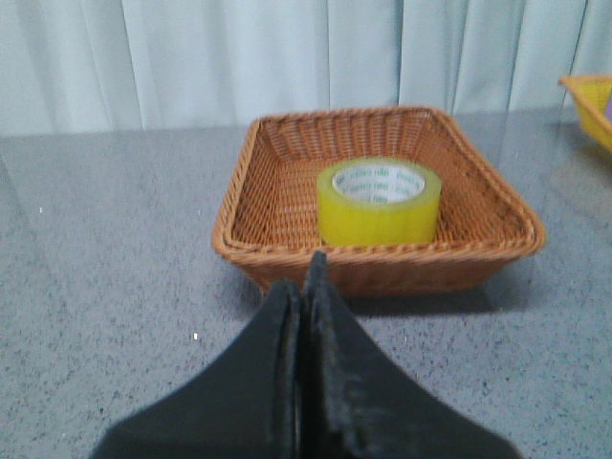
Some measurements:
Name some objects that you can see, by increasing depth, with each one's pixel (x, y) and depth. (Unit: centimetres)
1. yellow tape roll: [370, 201], 45.0 cm
2. brown wicker basket: [266, 225], 45.2 cm
3. yellow plastic bin: [591, 95], 64.9 cm

